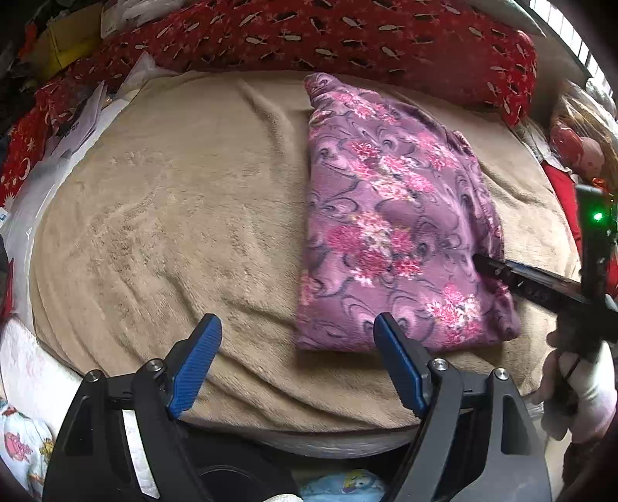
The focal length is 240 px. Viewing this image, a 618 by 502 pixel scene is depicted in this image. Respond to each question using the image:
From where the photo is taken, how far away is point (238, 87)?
31.5 centimetres

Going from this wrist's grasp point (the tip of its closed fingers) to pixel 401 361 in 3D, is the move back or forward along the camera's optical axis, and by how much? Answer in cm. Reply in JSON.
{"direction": "back", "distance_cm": 5.4}

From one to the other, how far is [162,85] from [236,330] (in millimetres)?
517

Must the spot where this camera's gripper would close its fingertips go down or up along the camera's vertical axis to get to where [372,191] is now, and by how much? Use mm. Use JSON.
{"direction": "up", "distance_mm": 81}

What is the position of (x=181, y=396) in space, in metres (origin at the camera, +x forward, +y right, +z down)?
(0.061, -0.039, 0.047)

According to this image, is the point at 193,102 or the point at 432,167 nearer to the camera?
the point at 432,167

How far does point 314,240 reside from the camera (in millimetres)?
153

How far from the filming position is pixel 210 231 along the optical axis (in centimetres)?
19.3

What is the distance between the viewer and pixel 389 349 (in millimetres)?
88

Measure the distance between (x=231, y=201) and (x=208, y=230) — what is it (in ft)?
0.11

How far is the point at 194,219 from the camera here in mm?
200

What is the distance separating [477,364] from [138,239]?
0.33 metres

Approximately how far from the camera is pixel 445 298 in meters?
0.15

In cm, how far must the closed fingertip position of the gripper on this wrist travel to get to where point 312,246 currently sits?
4.6

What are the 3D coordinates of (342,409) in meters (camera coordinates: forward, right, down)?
(0.143, 0.031, 0.112)

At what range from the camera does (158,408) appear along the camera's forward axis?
0.159 ft

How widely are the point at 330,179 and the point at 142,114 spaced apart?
1.221ft

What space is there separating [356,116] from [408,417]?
0.888ft

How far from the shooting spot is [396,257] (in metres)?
0.16

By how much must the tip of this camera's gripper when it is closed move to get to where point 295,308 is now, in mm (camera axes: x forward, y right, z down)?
(35, -3, 4)

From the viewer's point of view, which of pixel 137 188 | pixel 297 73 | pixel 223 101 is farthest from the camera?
pixel 297 73

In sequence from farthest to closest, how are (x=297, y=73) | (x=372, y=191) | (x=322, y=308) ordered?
1. (x=297, y=73)
2. (x=372, y=191)
3. (x=322, y=308)

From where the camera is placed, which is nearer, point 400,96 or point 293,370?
point 293,370

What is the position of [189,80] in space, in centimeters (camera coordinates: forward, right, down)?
(35.6, -22.8, -36.0)

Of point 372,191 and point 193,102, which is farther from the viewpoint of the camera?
point 193,102

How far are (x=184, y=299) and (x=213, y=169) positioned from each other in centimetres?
13.7

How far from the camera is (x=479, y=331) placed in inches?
5.67
